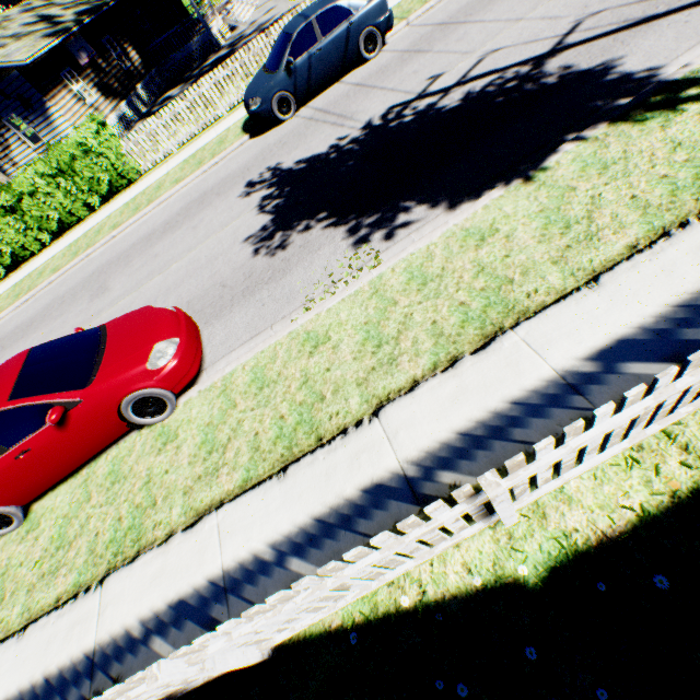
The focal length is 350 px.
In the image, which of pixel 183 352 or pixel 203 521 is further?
pixel 183 352

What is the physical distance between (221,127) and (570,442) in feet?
49.6

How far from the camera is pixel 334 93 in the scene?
10180mm

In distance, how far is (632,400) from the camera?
207 centimetres

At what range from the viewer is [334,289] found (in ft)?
18.4

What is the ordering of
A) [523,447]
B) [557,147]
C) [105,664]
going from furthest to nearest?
[557,147] > [105,664] > [523,447]

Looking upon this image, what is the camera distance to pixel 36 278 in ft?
41.2

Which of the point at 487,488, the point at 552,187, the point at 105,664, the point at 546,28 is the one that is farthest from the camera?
the point at 546,28

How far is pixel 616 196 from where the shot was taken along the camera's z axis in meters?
4.16

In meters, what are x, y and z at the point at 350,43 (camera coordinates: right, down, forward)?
(0.02, -8.61, 9.83)

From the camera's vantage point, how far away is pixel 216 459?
4.60 meters

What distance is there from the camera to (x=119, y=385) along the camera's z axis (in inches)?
191

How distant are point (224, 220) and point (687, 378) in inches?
355

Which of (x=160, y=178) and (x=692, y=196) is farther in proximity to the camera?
(x=160, y=178)

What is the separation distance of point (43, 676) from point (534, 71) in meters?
11.5

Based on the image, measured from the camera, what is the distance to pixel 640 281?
3516 millimetres

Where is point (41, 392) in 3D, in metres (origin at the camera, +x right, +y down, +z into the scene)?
(-4.20, 0.57, 4.76)

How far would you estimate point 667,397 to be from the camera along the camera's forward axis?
2.15 metres

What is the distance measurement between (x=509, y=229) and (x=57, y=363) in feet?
21.8

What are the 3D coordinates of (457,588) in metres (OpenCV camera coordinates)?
(0.90, 1.99, 2.91)

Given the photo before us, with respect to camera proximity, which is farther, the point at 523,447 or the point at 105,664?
the point at 105,664

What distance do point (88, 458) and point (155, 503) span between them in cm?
166

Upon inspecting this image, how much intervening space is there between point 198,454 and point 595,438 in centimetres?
453
